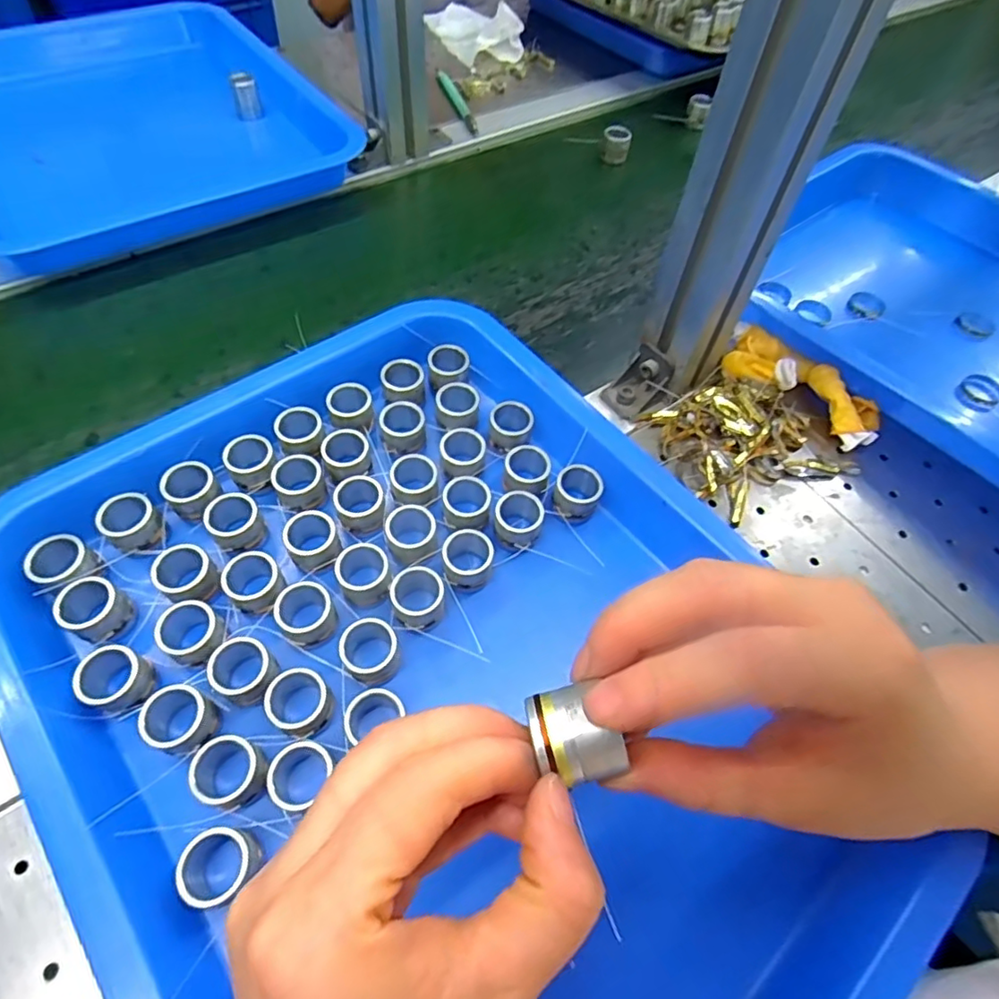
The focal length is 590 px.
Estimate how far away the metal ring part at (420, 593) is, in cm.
27.9
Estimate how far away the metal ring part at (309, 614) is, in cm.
27.5
